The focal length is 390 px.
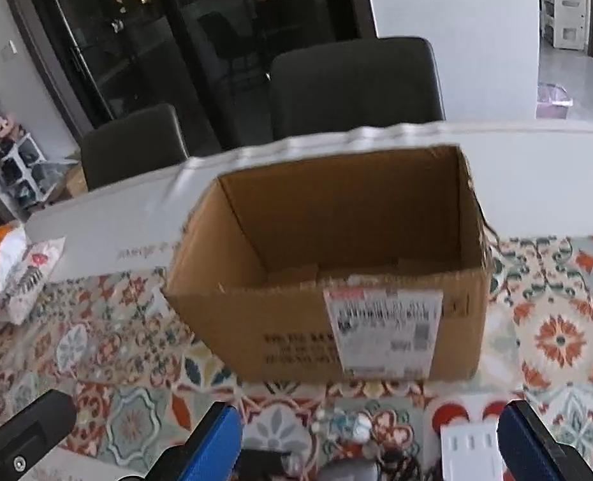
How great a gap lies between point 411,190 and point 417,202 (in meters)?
0.016

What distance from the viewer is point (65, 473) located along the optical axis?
369 mm

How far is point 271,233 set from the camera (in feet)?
1.386

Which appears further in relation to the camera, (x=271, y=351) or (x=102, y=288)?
(x=102, y=288)

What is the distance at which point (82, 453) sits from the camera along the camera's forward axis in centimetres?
38.3

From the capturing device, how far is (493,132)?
58.1 cm

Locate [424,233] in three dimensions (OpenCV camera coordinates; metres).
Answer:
(0.128, -0.009, 0.382)

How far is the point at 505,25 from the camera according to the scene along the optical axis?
1.135 m

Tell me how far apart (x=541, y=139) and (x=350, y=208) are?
0.399m

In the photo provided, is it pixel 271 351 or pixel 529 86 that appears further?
pixel 529 86

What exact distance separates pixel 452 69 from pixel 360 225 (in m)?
1.237

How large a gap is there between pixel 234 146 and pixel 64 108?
0.973 metres

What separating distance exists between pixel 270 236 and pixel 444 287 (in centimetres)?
23.7

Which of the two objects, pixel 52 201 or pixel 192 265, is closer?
pixel 192 265

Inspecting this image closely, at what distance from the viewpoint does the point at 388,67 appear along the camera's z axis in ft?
2.518

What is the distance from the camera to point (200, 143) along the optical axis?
6.495 feet

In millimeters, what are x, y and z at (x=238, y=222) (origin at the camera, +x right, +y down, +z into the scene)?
(-62, -20, 417)

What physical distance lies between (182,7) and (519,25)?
132.5cm

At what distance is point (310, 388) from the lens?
0.358 m

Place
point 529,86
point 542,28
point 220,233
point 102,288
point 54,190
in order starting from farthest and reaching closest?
1. point 542,28
2. point 54,190
3. point 529,86
4. point 102,288
5. point 220,233

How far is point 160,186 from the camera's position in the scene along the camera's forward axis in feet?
2.539

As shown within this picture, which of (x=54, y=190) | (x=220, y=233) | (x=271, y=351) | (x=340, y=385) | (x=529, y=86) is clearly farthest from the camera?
(x=54, y=190)

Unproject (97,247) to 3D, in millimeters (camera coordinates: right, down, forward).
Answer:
(-390, 0, 700)
